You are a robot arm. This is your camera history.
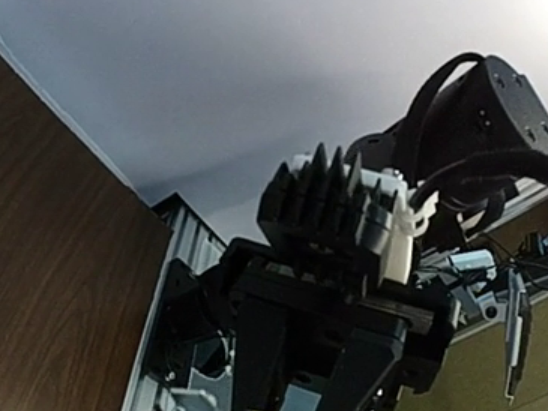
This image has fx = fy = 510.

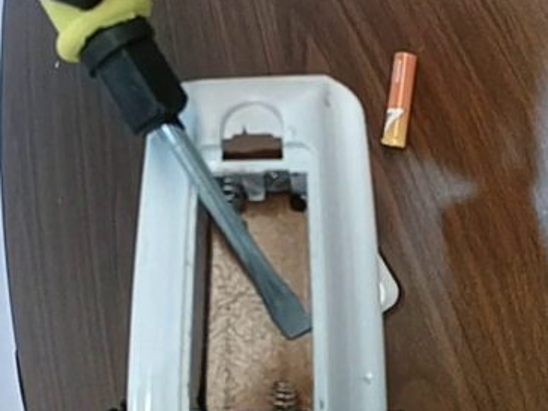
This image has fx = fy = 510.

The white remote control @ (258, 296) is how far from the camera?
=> roughly 9.2 cm
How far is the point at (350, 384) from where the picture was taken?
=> roughly 8.2 cm
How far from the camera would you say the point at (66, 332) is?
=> roughly 40.6 cm
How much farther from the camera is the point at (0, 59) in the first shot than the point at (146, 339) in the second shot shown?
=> 49.8 cm
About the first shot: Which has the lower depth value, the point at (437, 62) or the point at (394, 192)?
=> the point at (394, 192)
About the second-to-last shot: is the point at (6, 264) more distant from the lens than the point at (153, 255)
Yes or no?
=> no
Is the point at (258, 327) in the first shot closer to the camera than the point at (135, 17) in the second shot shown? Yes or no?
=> no
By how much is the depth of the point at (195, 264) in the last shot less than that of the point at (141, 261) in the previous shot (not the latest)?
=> 56.5 cm
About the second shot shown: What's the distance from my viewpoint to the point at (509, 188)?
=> roughly 19.2 cm
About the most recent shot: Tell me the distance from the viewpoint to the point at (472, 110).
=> roughly 20.4 cm
